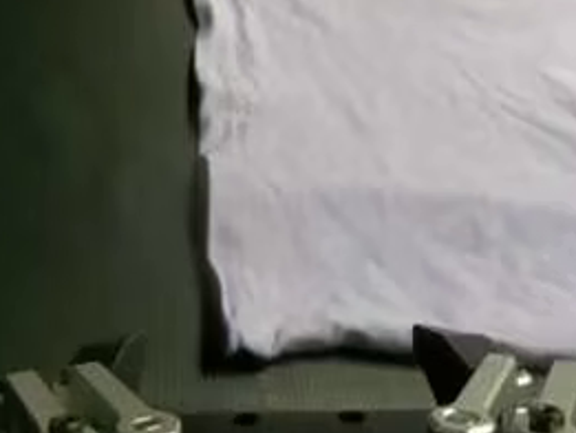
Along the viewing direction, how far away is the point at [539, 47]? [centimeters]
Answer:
46.6
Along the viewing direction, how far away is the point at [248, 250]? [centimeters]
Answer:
28.7
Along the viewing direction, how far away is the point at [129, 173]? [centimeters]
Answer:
29.8
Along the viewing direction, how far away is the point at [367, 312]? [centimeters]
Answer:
28.2
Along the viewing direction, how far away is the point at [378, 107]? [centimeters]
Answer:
37.5
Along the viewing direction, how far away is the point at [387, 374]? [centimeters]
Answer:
27.0
